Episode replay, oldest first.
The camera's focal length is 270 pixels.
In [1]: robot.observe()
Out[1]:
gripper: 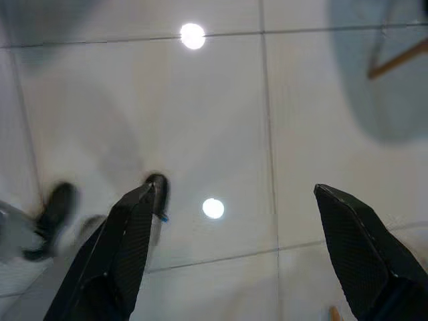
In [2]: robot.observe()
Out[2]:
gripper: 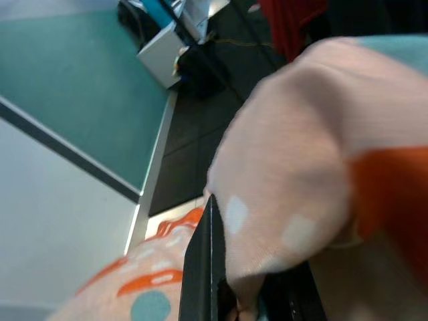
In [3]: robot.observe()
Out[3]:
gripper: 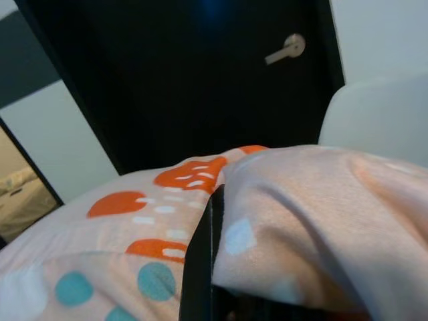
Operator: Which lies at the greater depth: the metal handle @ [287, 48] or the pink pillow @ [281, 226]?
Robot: The metal handle.
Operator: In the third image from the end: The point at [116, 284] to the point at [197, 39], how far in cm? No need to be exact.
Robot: 71 centimetres.
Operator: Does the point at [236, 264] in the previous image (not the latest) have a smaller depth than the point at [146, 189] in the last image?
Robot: Yes.
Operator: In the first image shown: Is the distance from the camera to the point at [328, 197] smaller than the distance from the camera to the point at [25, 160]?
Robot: Yes.
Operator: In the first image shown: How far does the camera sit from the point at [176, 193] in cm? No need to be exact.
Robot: 71 centimetres.
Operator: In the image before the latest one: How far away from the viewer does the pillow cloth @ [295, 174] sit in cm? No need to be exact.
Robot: 6 centimetres.
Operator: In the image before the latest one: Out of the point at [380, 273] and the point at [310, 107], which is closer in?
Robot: The point at [310, 107].
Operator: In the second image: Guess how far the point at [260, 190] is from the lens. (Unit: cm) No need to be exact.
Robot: 6 centimetres.
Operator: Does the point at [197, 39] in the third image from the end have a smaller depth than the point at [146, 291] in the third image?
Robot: No.
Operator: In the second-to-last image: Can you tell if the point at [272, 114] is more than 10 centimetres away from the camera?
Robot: No.
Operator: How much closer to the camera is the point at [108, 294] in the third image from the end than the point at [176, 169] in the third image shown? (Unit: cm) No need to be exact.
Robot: 7 centimetres.
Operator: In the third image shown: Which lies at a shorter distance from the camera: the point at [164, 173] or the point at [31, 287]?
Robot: The point at [31, 287].
